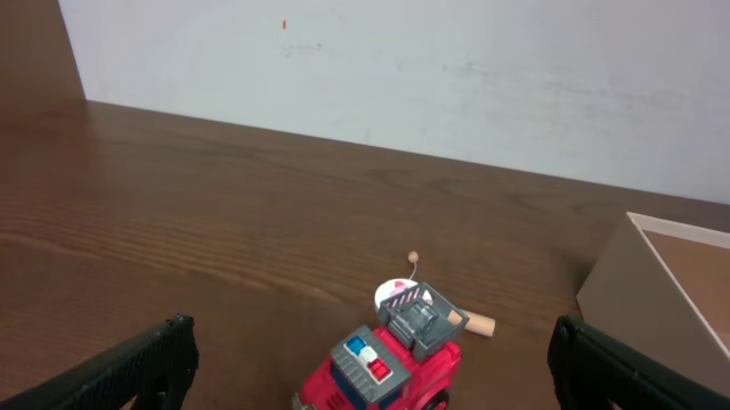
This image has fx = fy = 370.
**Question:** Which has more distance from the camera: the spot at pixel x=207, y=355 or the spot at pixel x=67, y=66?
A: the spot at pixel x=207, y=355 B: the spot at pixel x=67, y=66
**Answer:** B: the spot at pixel x=67, y=66

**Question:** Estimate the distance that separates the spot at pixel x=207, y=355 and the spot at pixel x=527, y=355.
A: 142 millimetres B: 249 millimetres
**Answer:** B: 249 millimetres

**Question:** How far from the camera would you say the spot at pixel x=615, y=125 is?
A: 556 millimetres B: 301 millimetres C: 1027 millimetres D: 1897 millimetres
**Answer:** A: 556 millimetres

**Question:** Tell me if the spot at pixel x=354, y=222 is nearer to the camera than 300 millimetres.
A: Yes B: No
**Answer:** B: No

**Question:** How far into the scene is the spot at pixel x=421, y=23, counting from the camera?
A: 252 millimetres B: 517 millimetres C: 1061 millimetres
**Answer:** B: 517 millimetres

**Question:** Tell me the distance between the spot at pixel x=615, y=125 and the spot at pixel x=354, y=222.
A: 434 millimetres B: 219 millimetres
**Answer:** A: 434 millimetres

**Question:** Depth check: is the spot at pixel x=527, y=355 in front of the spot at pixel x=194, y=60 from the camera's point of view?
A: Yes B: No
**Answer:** A: Yes

